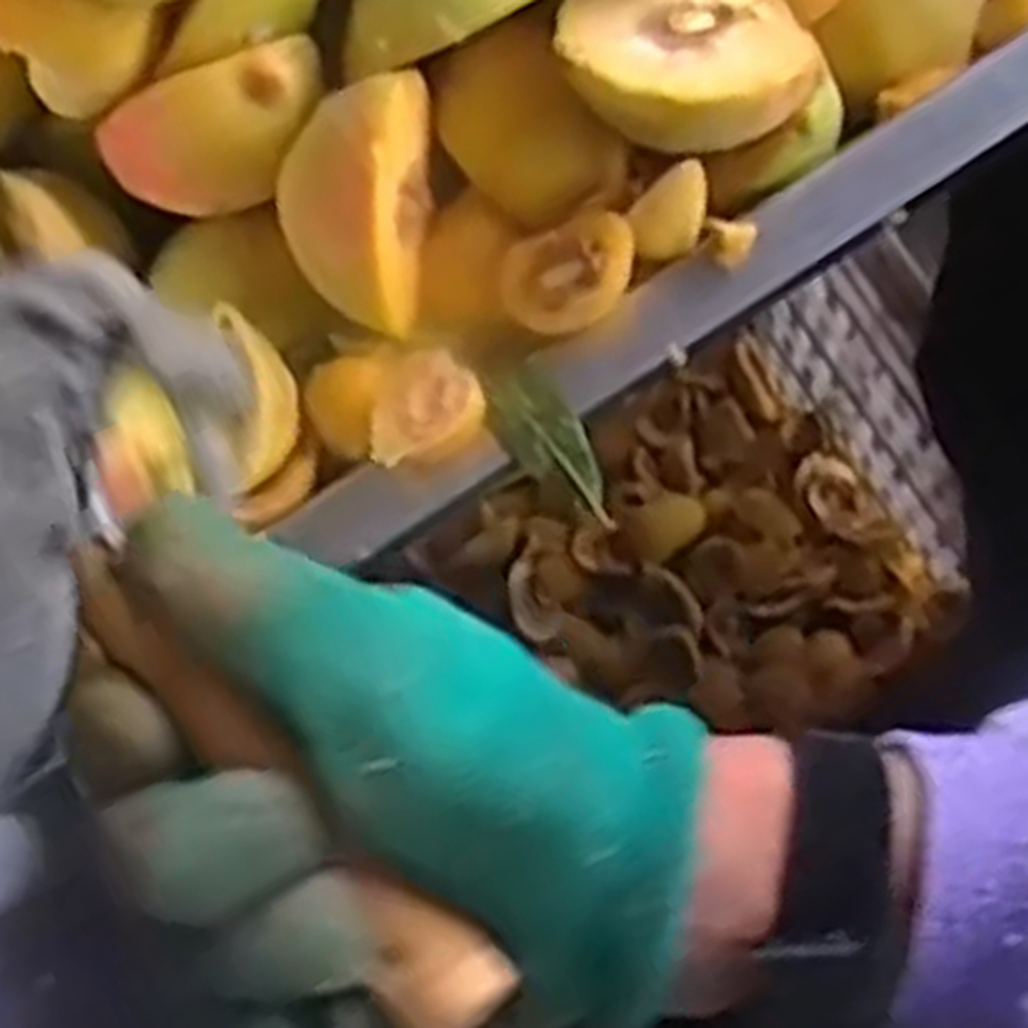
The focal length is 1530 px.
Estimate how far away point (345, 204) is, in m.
0.370
